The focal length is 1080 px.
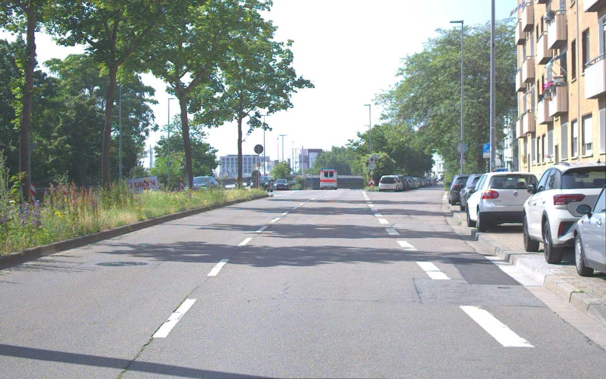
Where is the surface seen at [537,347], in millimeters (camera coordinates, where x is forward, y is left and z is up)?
(9657, -2111, -1435)

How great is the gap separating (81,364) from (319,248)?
13.0 meters

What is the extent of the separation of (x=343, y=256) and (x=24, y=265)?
225 inches

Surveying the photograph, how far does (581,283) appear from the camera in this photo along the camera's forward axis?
13.9 metres

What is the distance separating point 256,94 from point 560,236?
46.8 m

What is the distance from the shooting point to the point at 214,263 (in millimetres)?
17863

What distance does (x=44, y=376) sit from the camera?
806 centimetres

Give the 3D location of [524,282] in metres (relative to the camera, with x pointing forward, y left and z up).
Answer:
(15.25, -3.15, -1.36)

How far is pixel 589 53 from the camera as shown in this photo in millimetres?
37318

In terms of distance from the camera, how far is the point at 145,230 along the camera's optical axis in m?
27.7

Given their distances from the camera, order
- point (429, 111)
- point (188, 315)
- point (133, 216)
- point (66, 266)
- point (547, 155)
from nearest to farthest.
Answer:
1. point (188, 315)
2. point (66, 266)
3. point (133, 216)
4. point (547, 155)
5. point (429, 111)

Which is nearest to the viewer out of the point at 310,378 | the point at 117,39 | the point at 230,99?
the point at 310,378

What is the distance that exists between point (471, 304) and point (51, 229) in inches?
366

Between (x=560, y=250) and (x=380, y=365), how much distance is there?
322 inches

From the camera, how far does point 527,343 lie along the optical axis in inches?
391

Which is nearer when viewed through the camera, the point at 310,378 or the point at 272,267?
the point at 310,378

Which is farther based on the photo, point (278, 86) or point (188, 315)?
point (278, 86)

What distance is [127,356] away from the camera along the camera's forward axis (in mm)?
8938

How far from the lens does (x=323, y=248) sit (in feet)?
71.8

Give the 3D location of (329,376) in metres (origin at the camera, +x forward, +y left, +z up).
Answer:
(8.18, -0.22, -1.44)

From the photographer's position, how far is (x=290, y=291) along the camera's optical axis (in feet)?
45.5

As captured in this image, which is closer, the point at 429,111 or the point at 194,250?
the point at 194,250

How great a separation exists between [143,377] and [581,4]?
1353 inches
